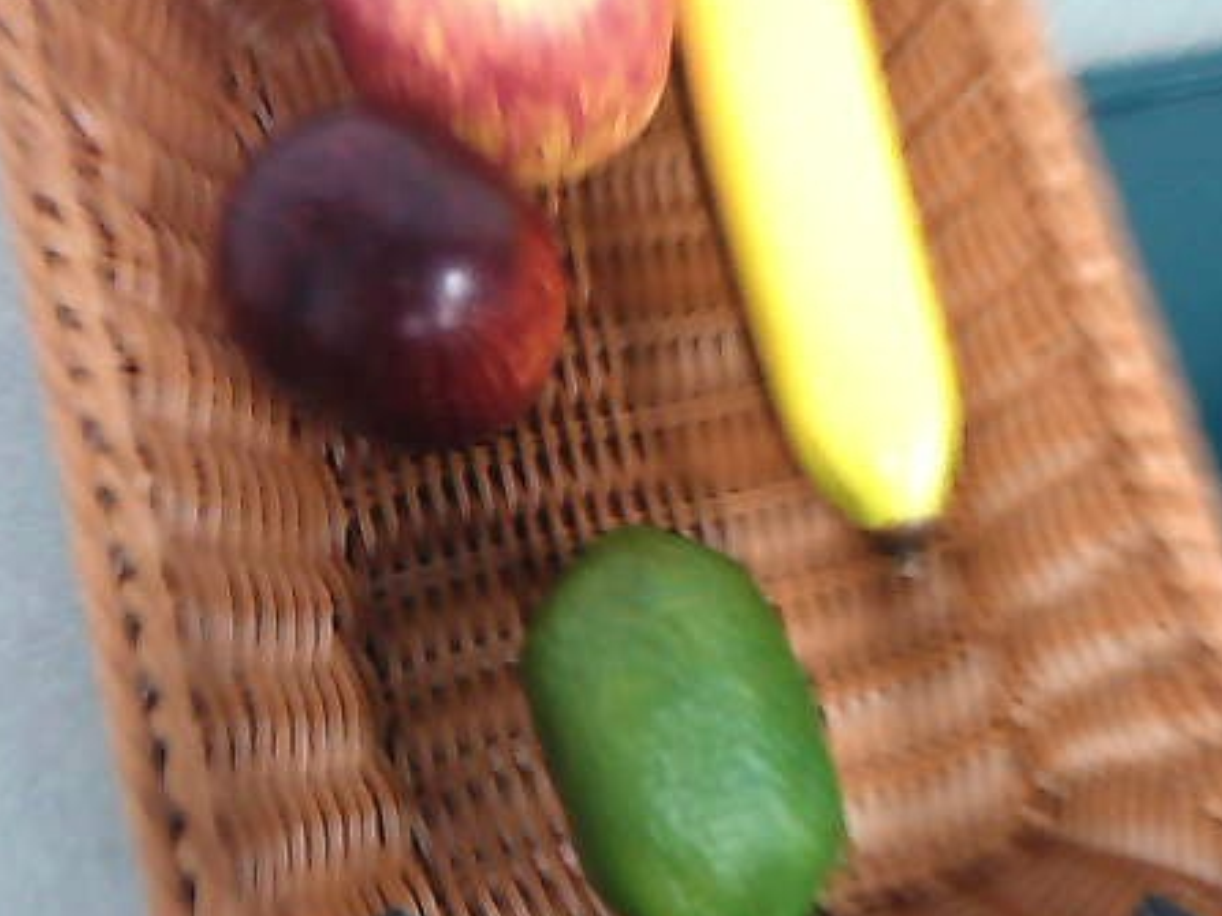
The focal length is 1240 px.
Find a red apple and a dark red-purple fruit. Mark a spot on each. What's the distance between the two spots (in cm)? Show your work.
Red apple: at (501, 50), depth ≈ 23.1 cm
Dark red-purple fruit: at (392, 272), depth ≈ 21.9 cm
Offset in the image plane ≈ 4.8 cm
Depth offset = 23.1 - 21.9 = 1.2 cm
Total distance = √(offset in the image plane² + depth offset²) = √(4.8² + 1.2²) = 4.9 cm
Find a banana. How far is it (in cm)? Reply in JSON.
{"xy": [816, 258], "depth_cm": 25.2}
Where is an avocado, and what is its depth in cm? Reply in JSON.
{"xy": [684, 758], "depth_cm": 21.4}
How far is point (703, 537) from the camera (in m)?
0.278
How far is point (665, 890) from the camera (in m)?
0.215
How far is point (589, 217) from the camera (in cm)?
28.8
